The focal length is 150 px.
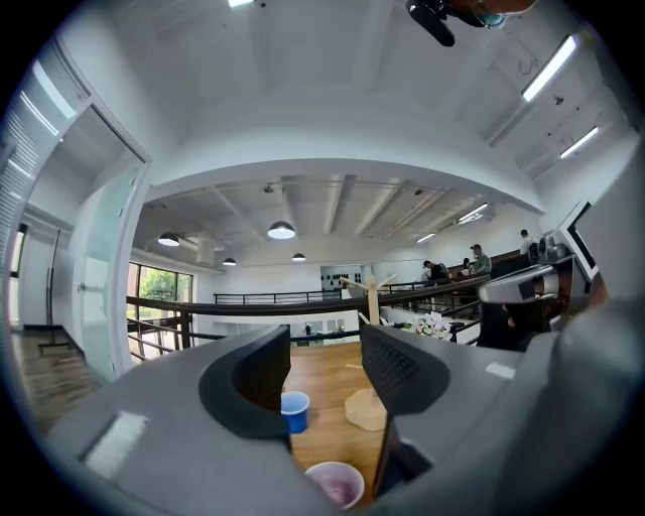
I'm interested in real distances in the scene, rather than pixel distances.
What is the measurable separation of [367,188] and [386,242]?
3894mm

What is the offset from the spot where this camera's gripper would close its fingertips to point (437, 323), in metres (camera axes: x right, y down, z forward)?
(0.391, 0.194, 0.323)

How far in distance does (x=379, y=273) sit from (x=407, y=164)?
6.054 metres

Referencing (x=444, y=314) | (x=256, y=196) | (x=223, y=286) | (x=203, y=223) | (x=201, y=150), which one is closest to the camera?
(x=444, y=314)

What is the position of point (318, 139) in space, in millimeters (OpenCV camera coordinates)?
(-50, -1069, 1237)

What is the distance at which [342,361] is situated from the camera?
545mm

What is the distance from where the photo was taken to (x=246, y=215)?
14.657 feet

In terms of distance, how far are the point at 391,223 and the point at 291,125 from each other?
18.532ft

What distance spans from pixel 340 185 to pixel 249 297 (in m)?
5.843

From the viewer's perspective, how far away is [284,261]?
6689 millimetres

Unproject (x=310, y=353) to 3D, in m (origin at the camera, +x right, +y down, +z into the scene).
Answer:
(-0.063, 0.478, 0.641)

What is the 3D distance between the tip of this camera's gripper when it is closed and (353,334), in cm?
98.4

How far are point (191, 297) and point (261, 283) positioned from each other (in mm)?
3074

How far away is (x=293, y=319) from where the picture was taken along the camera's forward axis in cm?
620.4

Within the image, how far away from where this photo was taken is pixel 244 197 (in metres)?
3.607

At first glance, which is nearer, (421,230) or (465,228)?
(465,228)

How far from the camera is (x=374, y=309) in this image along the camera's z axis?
12.45 inches

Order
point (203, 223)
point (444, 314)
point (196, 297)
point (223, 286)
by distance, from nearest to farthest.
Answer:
point (444, 314)
point (203, 223)
point (196, 297)
point (223, 286)

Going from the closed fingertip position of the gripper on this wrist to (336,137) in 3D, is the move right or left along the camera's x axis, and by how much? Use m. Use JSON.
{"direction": "right", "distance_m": 0.107}

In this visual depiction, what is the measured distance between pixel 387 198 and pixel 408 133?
277.4 cm

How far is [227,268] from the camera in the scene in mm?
6325

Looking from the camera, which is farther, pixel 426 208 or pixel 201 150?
pixel 426 208

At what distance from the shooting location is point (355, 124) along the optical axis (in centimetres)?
133.5

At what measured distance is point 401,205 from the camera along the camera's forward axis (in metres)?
4.648

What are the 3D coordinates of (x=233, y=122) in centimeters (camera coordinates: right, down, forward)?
(-107.4, -154.4, 130.0)

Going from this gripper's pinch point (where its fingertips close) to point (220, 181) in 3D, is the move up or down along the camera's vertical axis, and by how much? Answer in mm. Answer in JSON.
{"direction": "up", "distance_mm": 761}

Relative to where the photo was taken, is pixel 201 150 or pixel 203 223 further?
pixel 203 223
